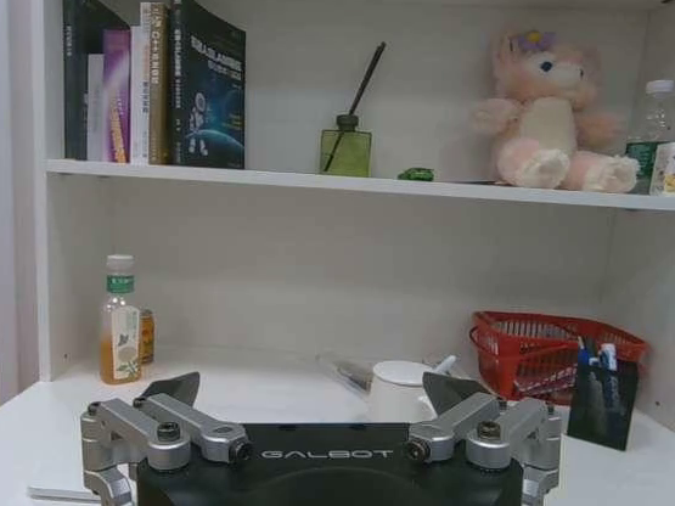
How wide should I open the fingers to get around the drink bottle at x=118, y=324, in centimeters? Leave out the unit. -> 6
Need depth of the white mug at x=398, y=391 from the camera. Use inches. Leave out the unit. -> 23
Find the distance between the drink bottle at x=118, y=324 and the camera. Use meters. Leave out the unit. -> 0.71
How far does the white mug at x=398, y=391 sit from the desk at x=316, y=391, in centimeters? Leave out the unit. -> 21
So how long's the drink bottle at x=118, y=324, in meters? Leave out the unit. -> 0.20
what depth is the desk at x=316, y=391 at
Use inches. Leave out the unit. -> 30
